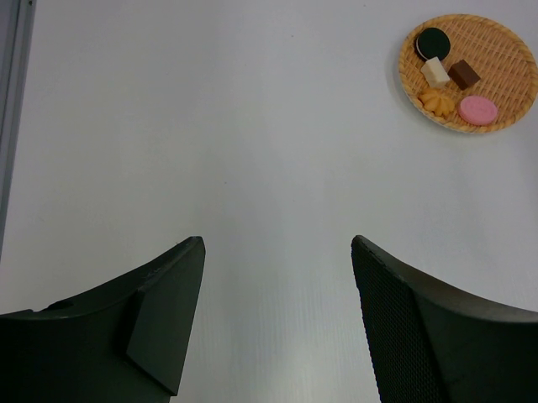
Query: the food at x=477, y=109, width
A) 8.4 inches B) 1.8 inches C) 0.9 inches D) 3.9 inches
Result: B) 1.8 inches
